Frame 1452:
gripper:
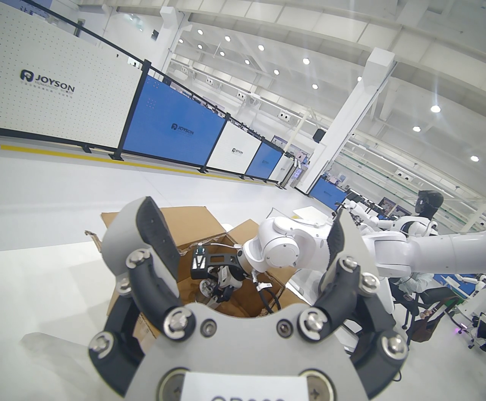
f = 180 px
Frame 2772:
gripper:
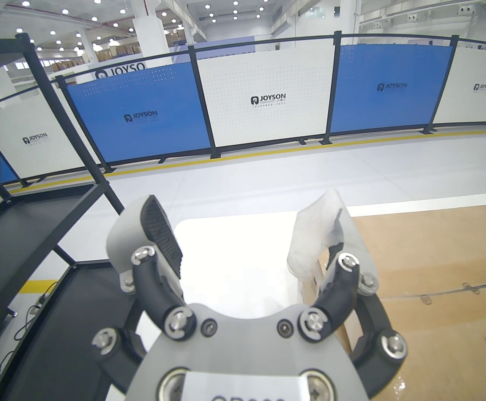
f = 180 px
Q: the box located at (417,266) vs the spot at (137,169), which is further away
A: The spot at (137,169)
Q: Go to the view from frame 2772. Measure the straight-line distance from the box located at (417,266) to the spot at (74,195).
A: 0.71m
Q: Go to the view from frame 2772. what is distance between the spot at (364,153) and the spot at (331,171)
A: 0.63m
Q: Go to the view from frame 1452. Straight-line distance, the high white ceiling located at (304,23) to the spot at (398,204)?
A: 8.15m
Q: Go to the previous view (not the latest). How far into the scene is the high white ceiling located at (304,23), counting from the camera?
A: 5.55m
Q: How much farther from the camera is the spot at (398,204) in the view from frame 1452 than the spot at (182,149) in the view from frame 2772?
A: 5.63m
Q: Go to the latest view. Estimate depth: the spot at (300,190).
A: 1.64m
